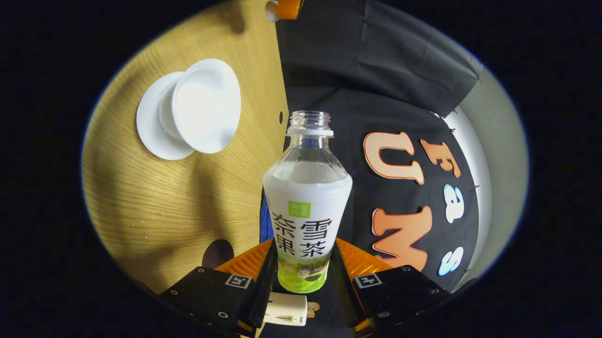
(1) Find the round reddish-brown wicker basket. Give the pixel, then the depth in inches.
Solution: not in this picture
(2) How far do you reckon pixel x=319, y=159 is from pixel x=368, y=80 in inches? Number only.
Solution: 30.8
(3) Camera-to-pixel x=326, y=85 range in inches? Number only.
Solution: 25.4
